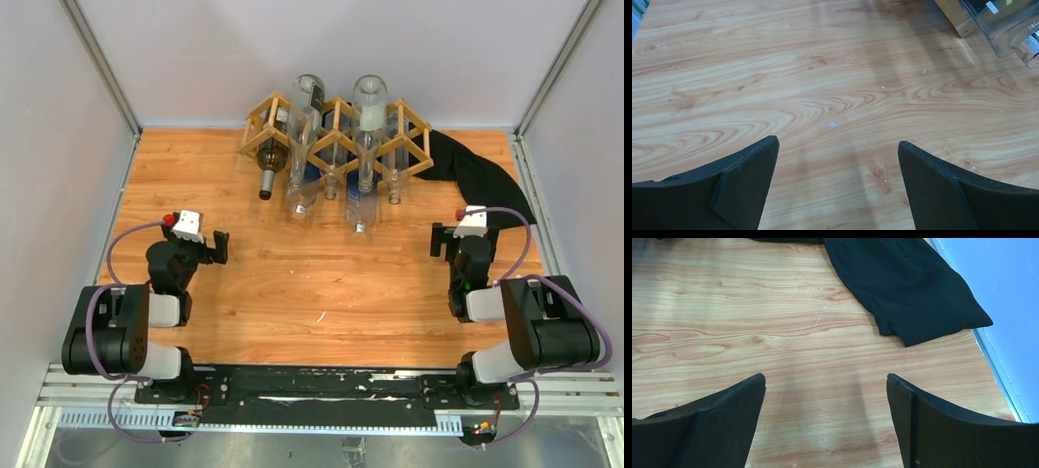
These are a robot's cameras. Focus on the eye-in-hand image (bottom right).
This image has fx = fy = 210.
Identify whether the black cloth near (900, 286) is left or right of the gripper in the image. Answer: right
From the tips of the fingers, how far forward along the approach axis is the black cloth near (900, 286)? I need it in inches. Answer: 5.8
